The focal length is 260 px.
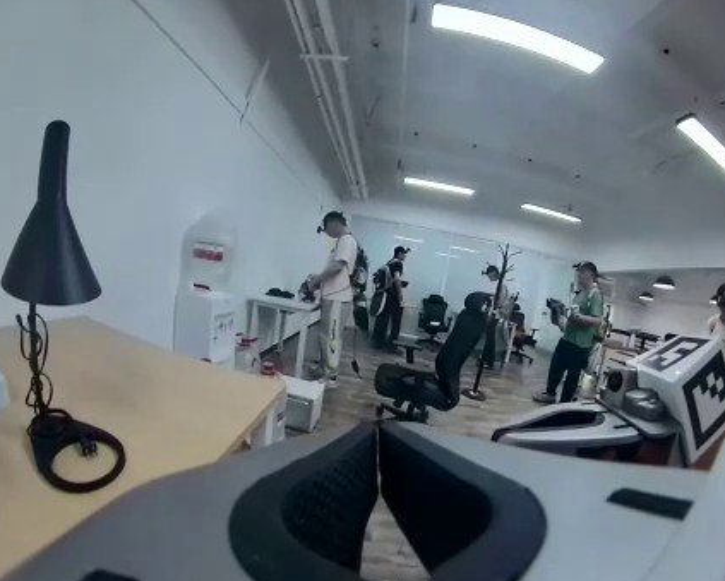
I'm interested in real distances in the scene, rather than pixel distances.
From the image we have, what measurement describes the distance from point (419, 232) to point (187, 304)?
149.81 inches

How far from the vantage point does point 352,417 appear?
6.469ft

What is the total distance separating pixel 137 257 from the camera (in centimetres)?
109.4

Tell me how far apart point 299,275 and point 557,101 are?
4.210m

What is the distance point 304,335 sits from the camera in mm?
2325

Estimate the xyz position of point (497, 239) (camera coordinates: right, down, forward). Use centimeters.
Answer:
(250.3, -95.9, 440.5)

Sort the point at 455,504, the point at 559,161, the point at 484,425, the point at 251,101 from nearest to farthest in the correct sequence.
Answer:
the point at 455,504 → the point at 251,101 → the point at 484,425 → the point at 559,161

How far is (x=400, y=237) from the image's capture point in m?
4.440

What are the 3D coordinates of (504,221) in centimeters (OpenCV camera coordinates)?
(265.4, -129.1, 438.0)

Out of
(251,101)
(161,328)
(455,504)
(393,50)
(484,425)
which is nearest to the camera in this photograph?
(455,504)

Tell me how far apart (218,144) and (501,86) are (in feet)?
10.644

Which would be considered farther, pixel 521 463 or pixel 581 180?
pixel 581 180

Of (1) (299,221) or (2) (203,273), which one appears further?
(1) (299,221)

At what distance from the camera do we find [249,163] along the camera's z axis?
75.87 inches

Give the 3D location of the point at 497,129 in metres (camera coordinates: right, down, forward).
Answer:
(2.085, -2.515, 3.352)

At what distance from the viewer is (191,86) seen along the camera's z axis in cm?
110.1

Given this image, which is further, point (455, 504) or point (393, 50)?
point (393, 50)

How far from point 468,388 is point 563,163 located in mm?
4222

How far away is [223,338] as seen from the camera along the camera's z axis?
1.557 m

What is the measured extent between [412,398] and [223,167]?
2.079 meters

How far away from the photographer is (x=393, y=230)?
4.448 meters

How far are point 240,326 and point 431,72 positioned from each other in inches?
142.54

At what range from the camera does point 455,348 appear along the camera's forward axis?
168.3 centimetres
